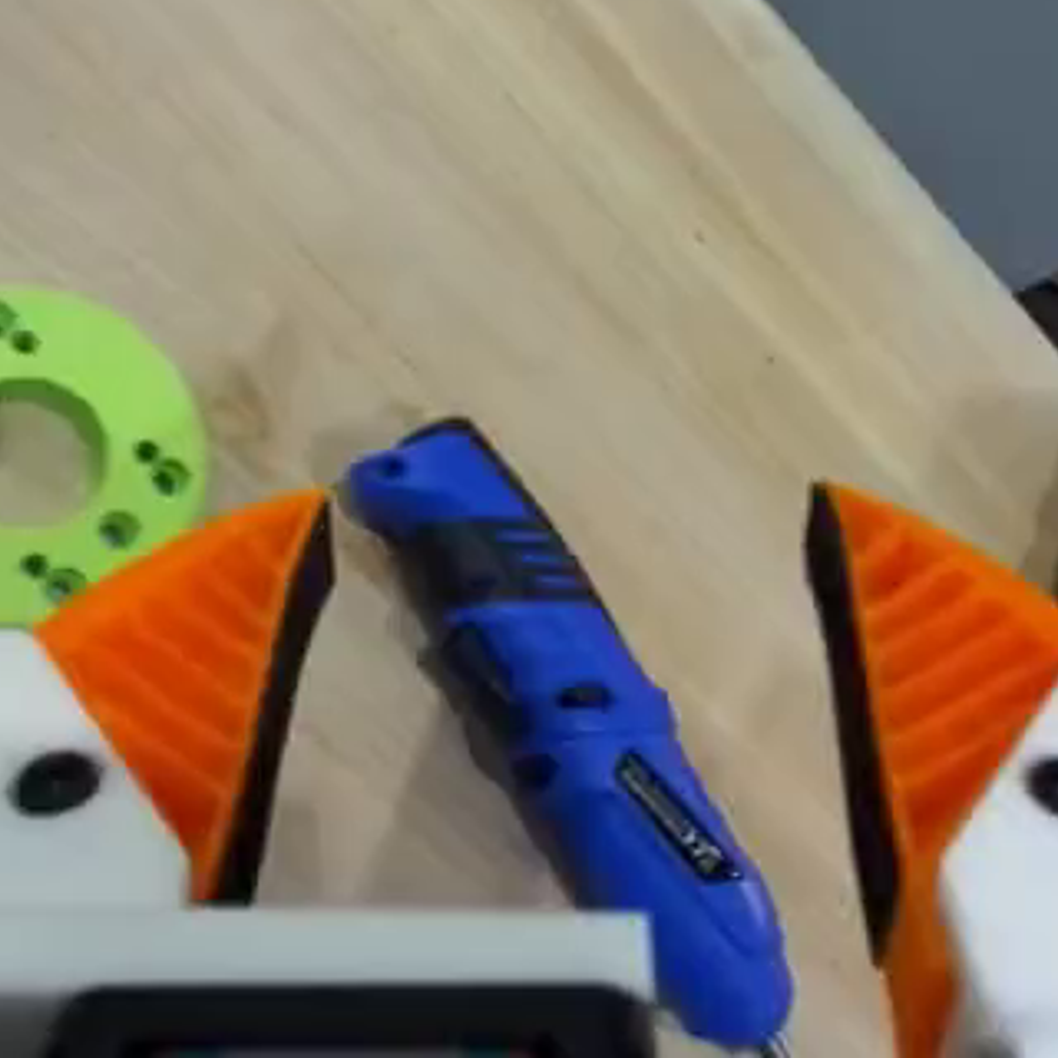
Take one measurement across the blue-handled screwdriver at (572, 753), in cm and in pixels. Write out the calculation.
True size ≈ 5.0 cm
Edge pixels: (518, 786), (666, 698)
Apparent size = √((666 − 518)² + (786 − 698)²) = 172 px
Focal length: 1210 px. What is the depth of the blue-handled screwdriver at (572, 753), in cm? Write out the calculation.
Depth = focal length × true size ÷ apparent size = 1210 × 5.0 ÷ 172 = 35.2 cm
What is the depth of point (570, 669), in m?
0.34
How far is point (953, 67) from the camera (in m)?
1.37
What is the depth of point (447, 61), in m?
0.42
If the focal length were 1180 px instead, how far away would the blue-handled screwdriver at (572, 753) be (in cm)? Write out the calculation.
Depth = focal length × true size ÷ apparent size = 1180 × 5.0 ÷ 172 = 34.3 cm
